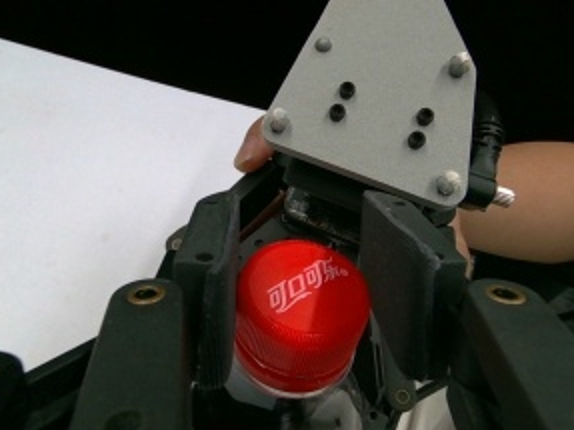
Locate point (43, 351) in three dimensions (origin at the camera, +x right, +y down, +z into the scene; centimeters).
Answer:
(-16.0, 8.9, 27.6)

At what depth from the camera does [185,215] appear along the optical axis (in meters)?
0.388

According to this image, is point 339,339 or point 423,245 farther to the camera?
point 339,339

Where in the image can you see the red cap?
(303, 319)

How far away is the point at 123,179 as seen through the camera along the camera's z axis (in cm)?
40.1

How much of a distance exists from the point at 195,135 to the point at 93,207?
14.8 cm

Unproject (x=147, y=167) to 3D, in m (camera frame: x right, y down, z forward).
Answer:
(-0.137, -0.047, 0.420)

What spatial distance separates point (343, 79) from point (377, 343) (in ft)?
0.322

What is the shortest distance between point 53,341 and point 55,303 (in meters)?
0.030

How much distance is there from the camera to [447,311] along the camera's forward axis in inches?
3.14

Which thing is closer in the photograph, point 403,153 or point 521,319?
point 521,319

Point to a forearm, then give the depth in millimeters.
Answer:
(549, 203), 347 millimeters

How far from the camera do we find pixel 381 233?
9.9cm

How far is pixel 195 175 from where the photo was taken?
428 mm

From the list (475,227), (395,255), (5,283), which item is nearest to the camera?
(395,255)

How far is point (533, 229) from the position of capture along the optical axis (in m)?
0.351

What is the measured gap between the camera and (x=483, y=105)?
13.8 centimetres

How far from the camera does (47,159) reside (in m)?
0.398

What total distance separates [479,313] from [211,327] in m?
0.045
